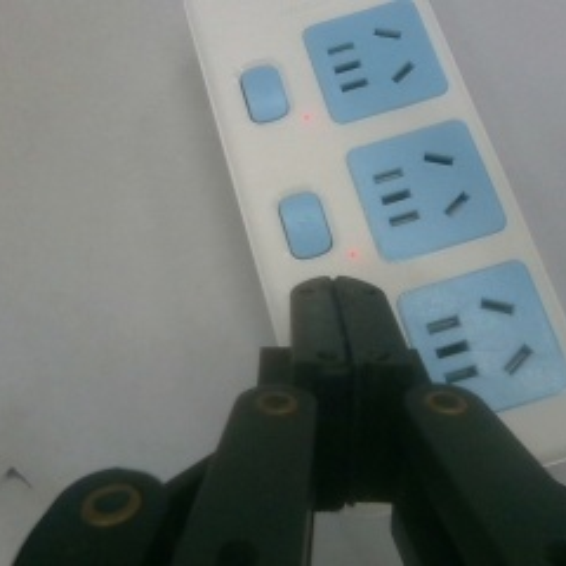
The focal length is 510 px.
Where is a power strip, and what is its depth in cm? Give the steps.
Location: (376, 194)
Endpoints: (262, 278), (504, 176)
Span in pixels = √((504 − 262)² + (278 − 176)²) = 263 px
Physical span ≈ 6.8 cm
Distance = focal length × physical span ÷ span in pixels = 510 × 6.8 ÷ 263 = 13.2 cm
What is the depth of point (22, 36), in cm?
18.8
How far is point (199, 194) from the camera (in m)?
0.17
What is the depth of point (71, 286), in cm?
16.6
